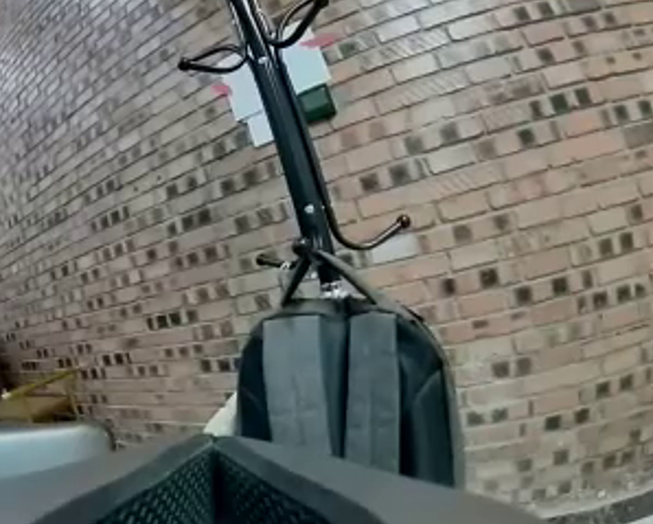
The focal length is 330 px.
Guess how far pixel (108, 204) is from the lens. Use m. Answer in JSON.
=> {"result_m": 1.037}
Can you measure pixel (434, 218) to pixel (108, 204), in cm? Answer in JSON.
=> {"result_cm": 108.2}
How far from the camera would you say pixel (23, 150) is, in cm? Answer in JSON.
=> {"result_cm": 112.6}
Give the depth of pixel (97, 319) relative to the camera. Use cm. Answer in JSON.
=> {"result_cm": 109.7}
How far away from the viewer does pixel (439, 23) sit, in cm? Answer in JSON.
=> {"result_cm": 79.6}
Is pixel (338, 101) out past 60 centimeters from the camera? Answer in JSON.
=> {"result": true}
